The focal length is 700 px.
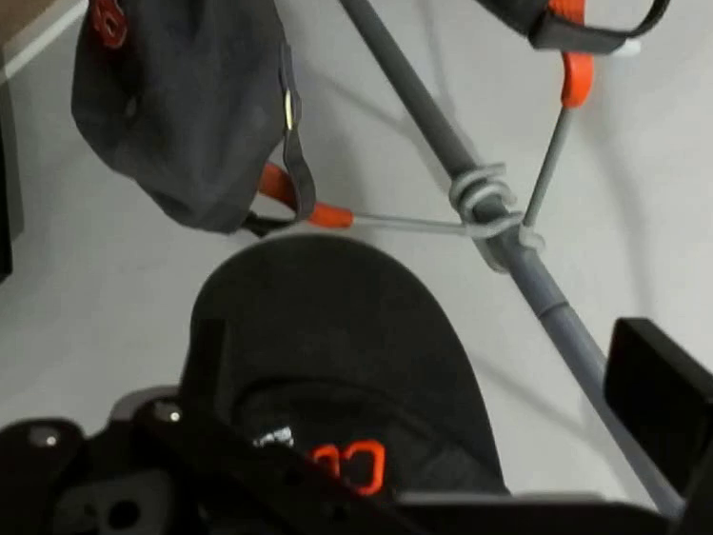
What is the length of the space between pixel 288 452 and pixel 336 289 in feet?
0.690

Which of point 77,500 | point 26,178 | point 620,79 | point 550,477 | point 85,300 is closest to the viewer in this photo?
point 77,500

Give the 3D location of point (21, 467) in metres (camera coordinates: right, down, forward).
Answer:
(-0.048, 0.029, 0.096)

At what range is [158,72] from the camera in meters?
0.380

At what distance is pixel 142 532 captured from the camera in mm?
113

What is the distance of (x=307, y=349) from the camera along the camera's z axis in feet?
0.963

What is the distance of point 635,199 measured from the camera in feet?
2.442

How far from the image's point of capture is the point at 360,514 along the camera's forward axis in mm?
84

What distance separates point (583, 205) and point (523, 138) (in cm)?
11.4

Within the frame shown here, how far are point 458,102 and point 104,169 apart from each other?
2.036ft

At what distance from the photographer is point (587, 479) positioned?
0.679 m

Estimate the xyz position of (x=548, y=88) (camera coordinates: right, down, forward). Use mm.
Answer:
(220, -208, 838)

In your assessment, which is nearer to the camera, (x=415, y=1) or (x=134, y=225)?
(x=415, y=1)

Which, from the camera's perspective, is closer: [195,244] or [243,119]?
[243,119]

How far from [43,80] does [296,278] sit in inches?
49.93

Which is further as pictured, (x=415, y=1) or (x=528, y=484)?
(x=415, y=1)

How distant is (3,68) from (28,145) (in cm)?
25.4

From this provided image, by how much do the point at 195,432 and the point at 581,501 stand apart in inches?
2.26

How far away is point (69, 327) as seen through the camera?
1.059 m

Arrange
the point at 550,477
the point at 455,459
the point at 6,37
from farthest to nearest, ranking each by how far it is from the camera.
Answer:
1. the point at 6,37
2. the point at 550,477
3. the point at 455,459

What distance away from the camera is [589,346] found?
0.575 metres

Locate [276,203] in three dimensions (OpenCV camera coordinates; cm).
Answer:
(-5.4, -4.3, 46.6)

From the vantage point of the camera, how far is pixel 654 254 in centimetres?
71.7
